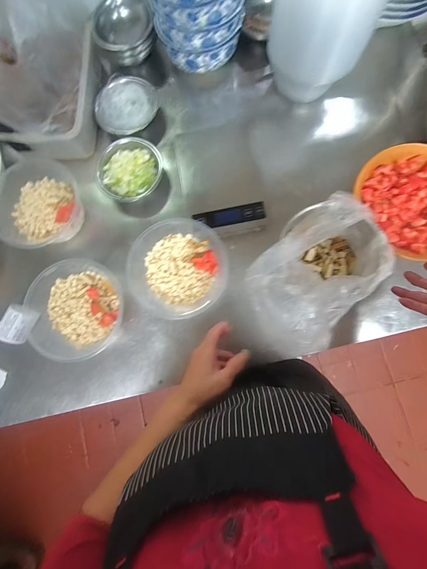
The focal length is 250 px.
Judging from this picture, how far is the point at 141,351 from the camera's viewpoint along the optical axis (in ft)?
1.579

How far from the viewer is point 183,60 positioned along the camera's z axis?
1.561 feet

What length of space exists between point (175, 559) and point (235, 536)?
4.4 centimetres

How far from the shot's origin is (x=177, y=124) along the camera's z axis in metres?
0.523

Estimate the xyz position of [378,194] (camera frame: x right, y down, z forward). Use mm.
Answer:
(294, -163, 441)

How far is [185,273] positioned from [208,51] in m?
0.433

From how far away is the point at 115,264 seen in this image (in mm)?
492

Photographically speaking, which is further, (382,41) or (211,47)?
(382,41)

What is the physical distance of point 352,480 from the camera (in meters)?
0.179

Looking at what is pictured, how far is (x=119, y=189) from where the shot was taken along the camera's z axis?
484mm

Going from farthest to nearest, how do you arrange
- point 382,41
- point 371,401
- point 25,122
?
point 371,401 → point 382,41 → point 25,122

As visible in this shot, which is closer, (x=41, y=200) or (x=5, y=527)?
(x=41, y=200)

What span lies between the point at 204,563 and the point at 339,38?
2.208 feet

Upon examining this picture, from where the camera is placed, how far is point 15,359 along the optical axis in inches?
19.07

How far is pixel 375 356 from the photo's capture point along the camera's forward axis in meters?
1.191

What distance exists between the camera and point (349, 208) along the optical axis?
0.365 m

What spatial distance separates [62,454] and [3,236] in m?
1.224

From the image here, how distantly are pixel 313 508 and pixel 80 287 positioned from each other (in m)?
0.439

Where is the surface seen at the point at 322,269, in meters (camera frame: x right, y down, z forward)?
(0.195, -0.029, 0.447)

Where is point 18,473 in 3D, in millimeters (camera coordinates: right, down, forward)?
(-915, 882, 1191)

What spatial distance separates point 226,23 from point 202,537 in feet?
2.288

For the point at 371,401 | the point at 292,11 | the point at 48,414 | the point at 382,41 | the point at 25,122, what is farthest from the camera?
the point at 371,401

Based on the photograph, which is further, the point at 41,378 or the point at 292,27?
the point at 41,378
